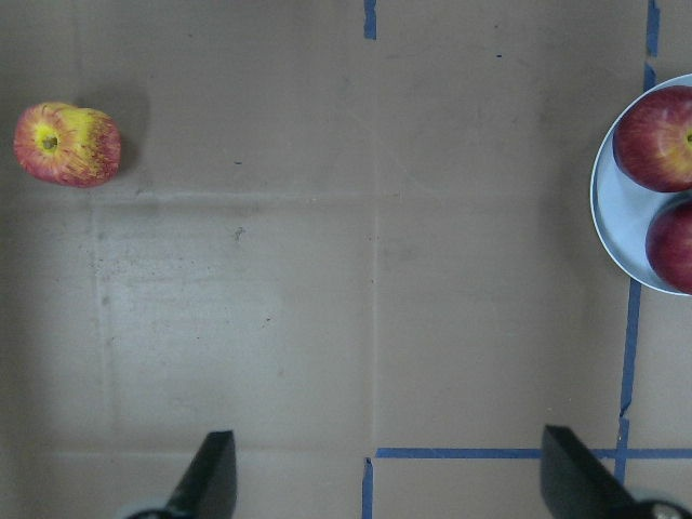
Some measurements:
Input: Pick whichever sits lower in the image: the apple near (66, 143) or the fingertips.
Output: The fingertips are lower in the image.
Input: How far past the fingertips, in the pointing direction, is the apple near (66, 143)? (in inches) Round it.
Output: Close to 9 inches.
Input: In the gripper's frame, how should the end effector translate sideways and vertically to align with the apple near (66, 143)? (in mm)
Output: Move the gripper 224 millimeters left and 123 millimeters up.
